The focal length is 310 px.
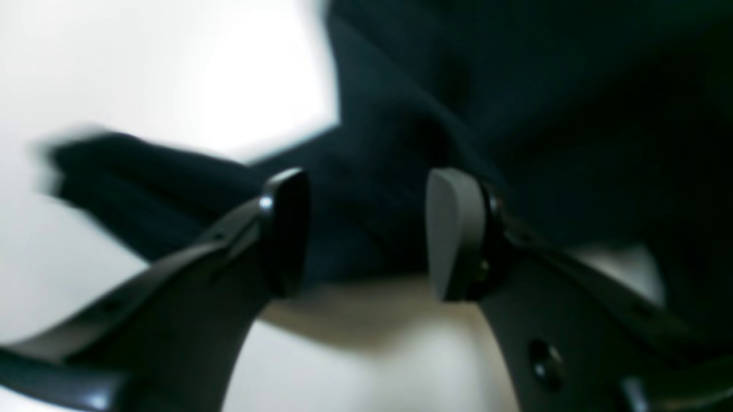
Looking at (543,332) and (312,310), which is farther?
(312,310)

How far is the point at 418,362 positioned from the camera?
184 mm

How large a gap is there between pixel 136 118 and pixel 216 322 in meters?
0.242

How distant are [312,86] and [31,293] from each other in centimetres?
25.5

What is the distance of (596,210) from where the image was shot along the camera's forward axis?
6.08 inches

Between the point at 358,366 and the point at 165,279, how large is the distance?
154mm

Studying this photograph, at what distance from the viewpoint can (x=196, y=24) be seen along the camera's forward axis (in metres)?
0.247

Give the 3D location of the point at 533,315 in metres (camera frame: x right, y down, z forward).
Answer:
(0.038, 0.025, 0.073)

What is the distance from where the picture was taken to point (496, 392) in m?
0.175

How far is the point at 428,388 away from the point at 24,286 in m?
0.295

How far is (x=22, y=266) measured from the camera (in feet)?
0.743

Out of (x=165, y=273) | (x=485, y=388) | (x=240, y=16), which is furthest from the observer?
(x=240, y=16)

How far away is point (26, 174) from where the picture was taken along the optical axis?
241 mm

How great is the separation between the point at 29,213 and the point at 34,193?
0.015m

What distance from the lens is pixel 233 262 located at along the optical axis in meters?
0.076

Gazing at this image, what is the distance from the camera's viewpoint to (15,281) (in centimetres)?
22.4

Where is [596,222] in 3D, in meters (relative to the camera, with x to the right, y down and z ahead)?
(0.111, 0.006, 0.153)

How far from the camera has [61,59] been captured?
257mm

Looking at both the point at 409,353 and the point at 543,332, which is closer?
the point at 543,332

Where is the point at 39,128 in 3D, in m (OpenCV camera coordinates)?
(-0.271, -0.066, 0.248)

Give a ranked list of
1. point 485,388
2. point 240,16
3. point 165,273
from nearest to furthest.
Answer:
point 165,273, point 485,388, point 240,16

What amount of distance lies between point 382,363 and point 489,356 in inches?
2.46
